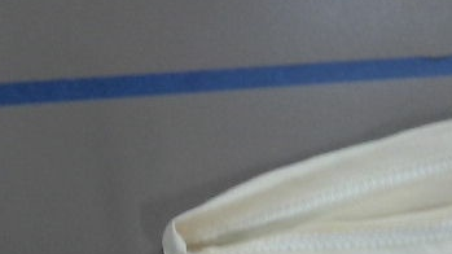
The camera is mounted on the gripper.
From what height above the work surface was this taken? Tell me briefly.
It's 24.0 centimetres up.
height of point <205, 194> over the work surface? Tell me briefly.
It's 0.0 centimetres up.
